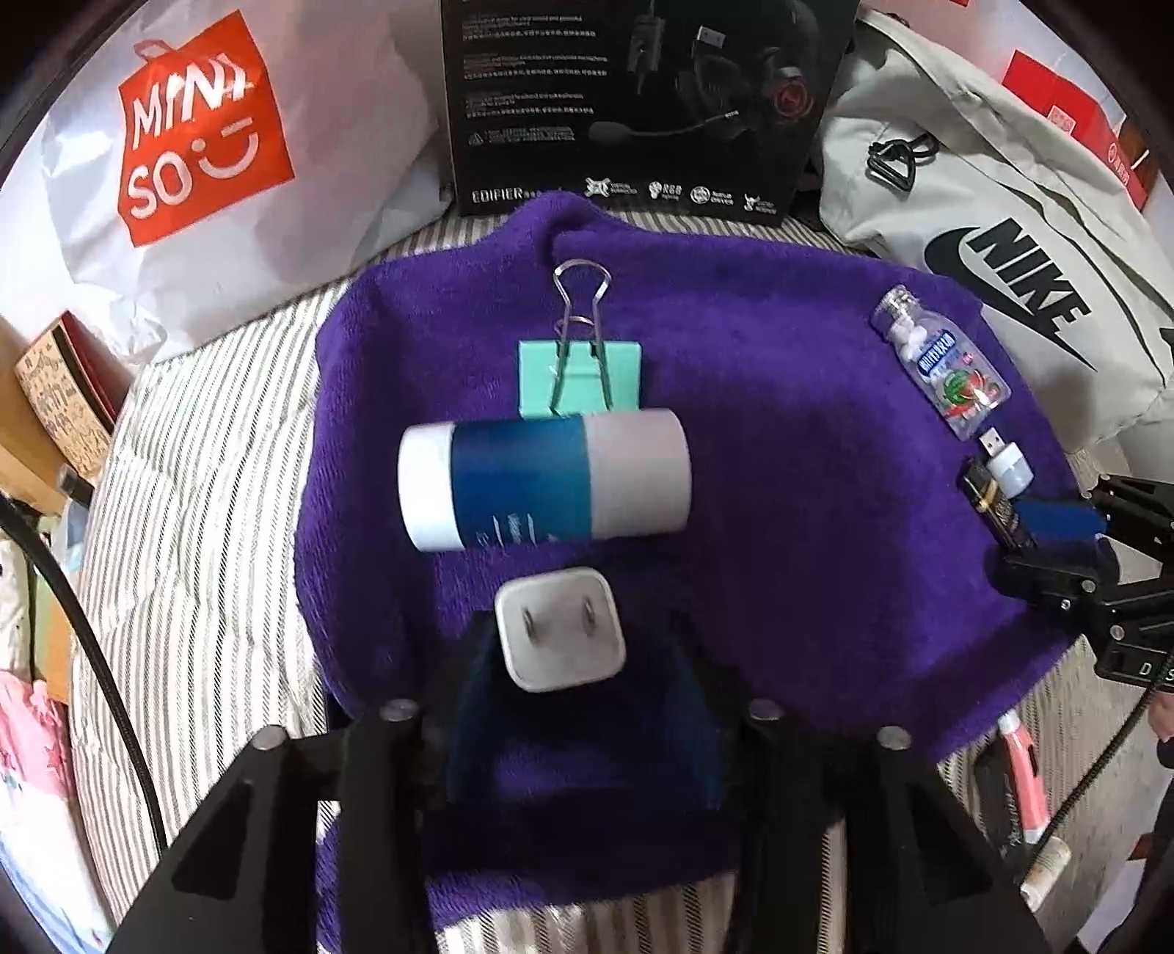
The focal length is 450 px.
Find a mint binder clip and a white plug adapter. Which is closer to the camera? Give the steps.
Mint binder clip: pixel (580, 367), depth: about 14.6 cm
White plug adapter: pixel (561, 631), depth: about 9.9 cm
Compare the depths: 9.9 < 14.6
Answer: white plug adapter
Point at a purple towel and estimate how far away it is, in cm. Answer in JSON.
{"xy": [808, 528], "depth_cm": 14.3}
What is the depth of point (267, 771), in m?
0.055
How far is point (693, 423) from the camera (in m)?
0.157
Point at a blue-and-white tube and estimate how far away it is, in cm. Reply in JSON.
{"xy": [544, 485], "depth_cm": 10.9}
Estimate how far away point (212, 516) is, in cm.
13.9
